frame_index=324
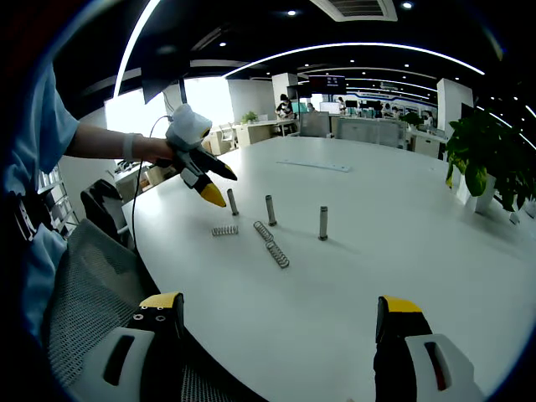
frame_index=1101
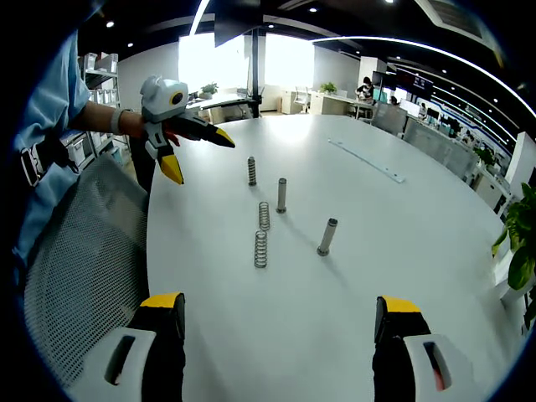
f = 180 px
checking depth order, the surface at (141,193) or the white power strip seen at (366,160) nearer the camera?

That would be the surface at (141,193).

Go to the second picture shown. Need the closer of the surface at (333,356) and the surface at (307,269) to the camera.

It's the surface at (333,356).

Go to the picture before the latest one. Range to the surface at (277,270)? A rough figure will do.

It's 25 cm away.

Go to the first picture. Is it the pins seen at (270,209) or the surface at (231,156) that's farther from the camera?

Looks like the surface at (231,156).

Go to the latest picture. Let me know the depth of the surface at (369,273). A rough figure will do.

Its depth is about 21 cm.

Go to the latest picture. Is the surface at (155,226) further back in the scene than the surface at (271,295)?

Yes

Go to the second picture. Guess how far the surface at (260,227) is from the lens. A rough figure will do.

It's 27 cm away.

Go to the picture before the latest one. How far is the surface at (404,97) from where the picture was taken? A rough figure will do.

Approximately 374 cm.

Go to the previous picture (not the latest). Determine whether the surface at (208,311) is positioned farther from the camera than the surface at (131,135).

No

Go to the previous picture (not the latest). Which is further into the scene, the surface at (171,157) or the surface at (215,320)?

the surface at (171,157)

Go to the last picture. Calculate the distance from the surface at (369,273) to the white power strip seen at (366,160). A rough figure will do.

Around 39 cm, point to point.

